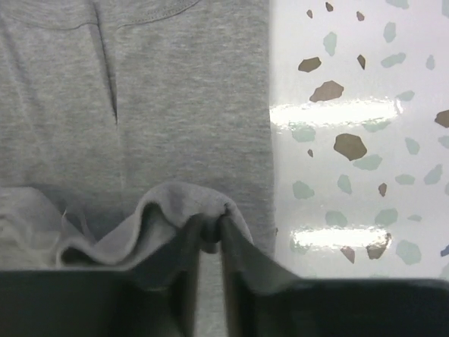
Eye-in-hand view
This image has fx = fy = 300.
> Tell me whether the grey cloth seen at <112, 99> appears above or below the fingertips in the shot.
above
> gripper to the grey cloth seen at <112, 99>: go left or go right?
left
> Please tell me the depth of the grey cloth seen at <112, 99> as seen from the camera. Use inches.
8.2
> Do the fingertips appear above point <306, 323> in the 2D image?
yes
